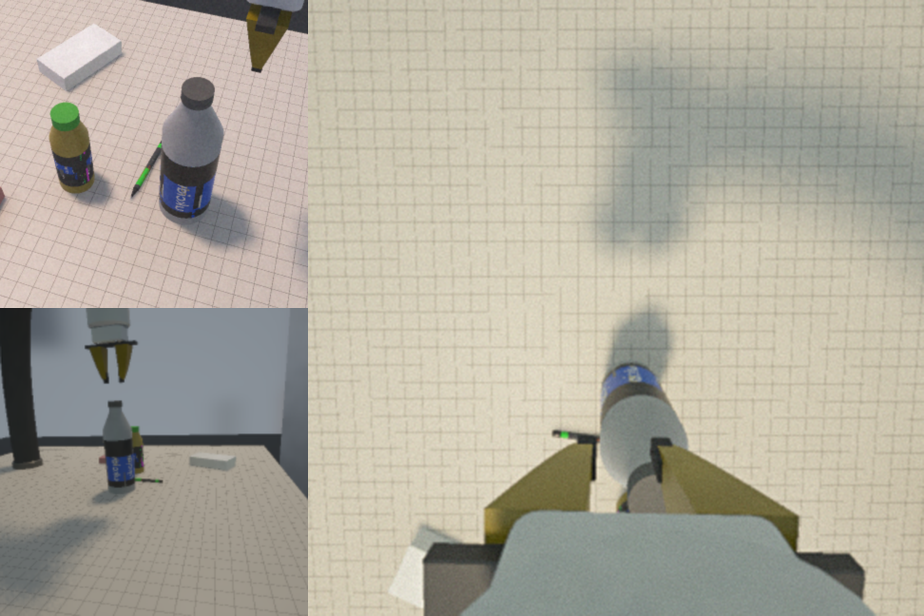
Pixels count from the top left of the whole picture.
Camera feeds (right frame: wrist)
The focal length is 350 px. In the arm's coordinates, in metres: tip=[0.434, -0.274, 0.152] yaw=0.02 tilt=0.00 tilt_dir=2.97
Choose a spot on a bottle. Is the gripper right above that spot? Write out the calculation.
Bottle: at (634, 432)
Where the gripper would land: (611, 344)
Offset right in the picture ≈ 0.011 m
Offset up in the picture ≈ -0.026 m
Picture right, in the arm's axes = (cos(yaw), sin(yaw)) = (cos(0.02), sin(0.02)) = (1.000, 0.020)
Picture up, in the arm's axes = (-sin(yaw), cos(yaw)) = (-0.020, 1.000)
Move = offset right × picture right + offset up × picture up = 0.011 × (1.000, 0.020) + (-0.026) × (-0.020, 1.000) = (0.012, -0.026) m
Goal = tip + move = (0.434, -0.274) + (0.012, -0.026) = (0.446, -0.300) m
Length of the move = √(0.012² + (-0.026)²) = 0.029 m
Lined up (within 0.02 m)? 0.029 ≥ 0.02, so no
